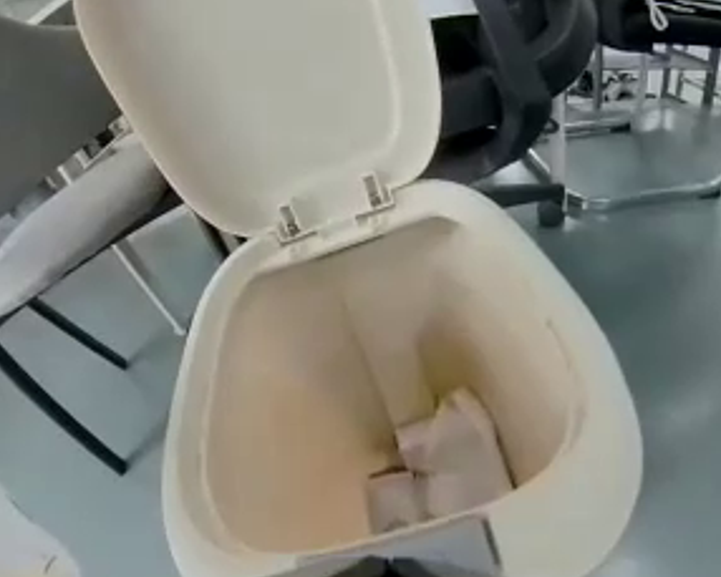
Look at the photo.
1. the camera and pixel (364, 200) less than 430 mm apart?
yes
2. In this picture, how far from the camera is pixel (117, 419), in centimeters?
approximately 82.3 cm
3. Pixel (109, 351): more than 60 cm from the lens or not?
yes
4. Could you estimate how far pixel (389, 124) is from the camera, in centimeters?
approximately 26.1 cm
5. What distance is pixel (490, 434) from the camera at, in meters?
approximately 0.395 m
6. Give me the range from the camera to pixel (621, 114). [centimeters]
approximately 124.7 cm
